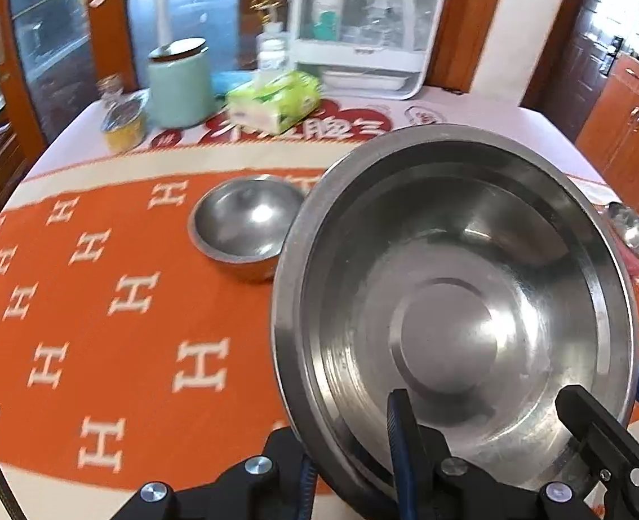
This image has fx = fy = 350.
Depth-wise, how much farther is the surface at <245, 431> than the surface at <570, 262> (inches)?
approx. 4.2 inches
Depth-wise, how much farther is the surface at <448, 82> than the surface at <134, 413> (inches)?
approx. 19.5 inches
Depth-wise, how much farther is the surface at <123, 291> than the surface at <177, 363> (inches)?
approx. 1.8 inches
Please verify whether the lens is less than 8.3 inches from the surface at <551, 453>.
yes
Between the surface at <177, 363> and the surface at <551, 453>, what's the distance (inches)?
approx. 11.1 inches
